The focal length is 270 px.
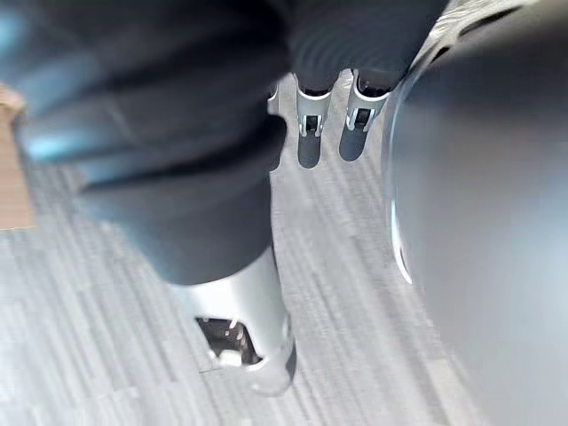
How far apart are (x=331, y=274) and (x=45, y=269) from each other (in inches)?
42.04

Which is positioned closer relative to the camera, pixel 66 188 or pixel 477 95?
pixel 477 95

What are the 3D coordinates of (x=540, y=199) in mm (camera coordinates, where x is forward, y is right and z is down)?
(61, 60, -5)

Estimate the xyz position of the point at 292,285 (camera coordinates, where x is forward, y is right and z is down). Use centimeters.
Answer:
(64.5, 4.0, 15.0)

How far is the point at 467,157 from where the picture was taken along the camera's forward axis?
74mm

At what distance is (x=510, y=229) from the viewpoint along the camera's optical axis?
67 mm

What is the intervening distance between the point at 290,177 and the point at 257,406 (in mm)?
619

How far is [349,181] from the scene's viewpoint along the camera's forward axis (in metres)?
0.563

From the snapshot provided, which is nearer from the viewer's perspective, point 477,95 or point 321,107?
point 477,95

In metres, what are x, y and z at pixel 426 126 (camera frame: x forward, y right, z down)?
(0.085, 0.047, -0.030)

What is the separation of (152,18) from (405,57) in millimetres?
56

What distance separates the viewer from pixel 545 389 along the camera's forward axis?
7.2 centimetres

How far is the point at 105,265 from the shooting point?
0.885 m

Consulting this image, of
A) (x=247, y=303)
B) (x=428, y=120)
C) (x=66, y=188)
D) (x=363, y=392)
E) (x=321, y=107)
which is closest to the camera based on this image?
(x=247, y=303)

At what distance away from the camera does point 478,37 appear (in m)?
0.065

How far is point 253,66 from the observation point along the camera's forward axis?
0.044 meters

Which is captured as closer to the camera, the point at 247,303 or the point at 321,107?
the point at 247,303

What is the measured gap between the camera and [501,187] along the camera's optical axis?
6.7 centimetres

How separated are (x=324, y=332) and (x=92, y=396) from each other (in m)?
0.989

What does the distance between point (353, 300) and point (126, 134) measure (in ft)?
2.020

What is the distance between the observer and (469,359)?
3.81 inches

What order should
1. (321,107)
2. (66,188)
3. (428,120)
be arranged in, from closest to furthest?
(428,120), (321,107), (66,188)

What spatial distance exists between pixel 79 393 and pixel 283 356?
140.7 cm
